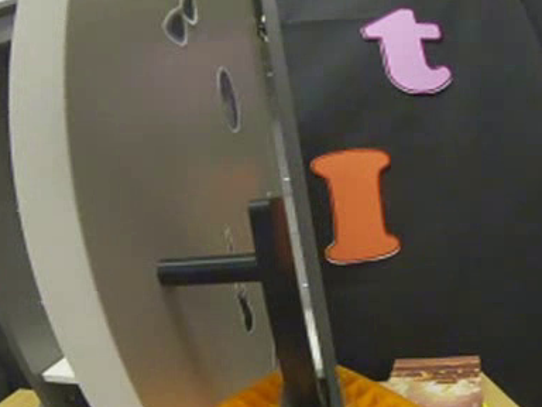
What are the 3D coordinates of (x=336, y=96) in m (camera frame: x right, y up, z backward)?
(0.160, 0.298, -1.069)

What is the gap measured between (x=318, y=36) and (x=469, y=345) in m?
0.98

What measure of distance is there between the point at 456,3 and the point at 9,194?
120.9 centimetres

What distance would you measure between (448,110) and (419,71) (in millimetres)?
137

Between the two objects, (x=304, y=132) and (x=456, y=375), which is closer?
(x=456, y=375)

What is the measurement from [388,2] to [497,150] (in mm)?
546

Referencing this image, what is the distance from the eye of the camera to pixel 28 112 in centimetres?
8.3

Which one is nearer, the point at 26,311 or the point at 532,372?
the point at 26,311

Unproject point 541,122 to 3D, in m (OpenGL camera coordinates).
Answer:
(0.718, 0.247, -1.025)

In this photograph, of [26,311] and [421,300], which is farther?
[421,300]

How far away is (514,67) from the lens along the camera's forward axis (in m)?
1.04

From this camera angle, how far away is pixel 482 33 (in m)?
1.06

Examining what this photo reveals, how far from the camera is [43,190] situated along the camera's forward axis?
84 mm

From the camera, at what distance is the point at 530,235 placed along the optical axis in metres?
1.01

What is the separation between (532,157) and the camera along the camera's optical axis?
1.02 m

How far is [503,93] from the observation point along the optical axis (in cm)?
104.1

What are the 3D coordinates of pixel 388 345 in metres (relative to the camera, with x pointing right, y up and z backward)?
(0.284, -0.396, -1.021)

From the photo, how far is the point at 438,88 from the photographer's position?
1052mm

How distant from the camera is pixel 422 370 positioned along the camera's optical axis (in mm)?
842

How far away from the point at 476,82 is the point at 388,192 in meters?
0.42

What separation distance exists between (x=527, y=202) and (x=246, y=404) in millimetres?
1118
